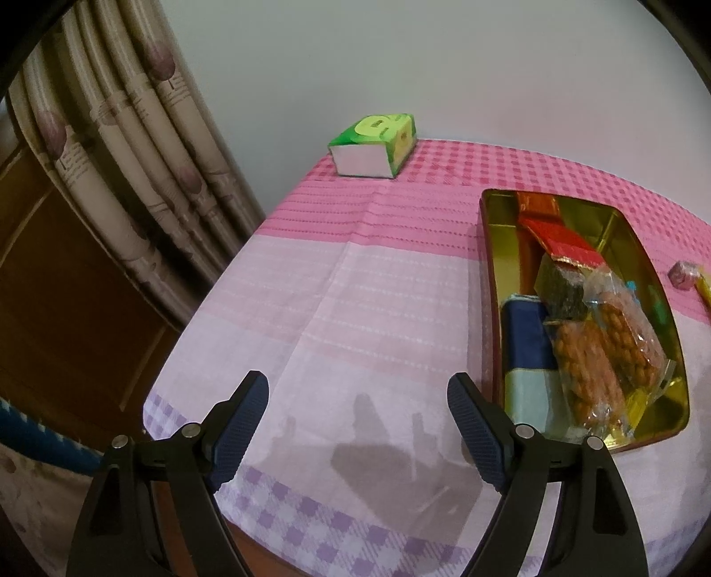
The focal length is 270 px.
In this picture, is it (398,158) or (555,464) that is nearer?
(555,464)

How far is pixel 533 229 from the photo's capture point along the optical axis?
0.21m

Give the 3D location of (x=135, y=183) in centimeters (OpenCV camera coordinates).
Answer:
(-49.5, -26.0, 42.3)

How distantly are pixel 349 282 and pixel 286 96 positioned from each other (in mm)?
467

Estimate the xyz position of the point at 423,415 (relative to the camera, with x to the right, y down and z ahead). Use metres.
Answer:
(0.046, 0.079, 0.170)

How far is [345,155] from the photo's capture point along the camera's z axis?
0.35 metres

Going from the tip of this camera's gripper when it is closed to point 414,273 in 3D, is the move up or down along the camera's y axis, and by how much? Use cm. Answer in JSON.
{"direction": "up", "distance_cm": 5.9}

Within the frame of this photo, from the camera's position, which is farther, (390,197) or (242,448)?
(390,197)

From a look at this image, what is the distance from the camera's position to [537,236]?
7.66 inches

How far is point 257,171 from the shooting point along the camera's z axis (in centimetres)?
65.3

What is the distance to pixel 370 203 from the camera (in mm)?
325

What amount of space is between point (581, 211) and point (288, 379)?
328 mm

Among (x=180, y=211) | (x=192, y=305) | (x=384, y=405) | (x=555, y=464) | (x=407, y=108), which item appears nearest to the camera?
(x=555, y=464)

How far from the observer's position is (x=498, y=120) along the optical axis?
0.34m

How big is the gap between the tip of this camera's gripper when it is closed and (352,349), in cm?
8.4

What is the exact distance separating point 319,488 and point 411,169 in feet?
1.29

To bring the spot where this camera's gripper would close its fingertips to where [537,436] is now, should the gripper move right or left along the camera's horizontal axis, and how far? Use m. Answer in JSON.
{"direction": "right", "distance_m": 0.054}

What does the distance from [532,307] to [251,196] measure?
794 mm

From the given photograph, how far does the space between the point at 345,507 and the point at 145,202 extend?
2.229ft

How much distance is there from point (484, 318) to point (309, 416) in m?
0.15

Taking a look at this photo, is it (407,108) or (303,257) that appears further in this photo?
(407,108)

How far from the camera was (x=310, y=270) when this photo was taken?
0.914ft

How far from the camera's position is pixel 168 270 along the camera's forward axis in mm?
578

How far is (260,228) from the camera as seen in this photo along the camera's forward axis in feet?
1.15

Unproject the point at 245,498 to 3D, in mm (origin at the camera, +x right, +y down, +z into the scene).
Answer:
(-82, 148, 151)

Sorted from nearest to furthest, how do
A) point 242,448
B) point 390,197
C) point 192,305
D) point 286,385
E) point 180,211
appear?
point 242,448 < point 286,385 < point 390,197 < point 180,211 < point 192,305

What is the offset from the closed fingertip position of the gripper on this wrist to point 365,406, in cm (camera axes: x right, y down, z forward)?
(0.7, 4.1, 5.3)
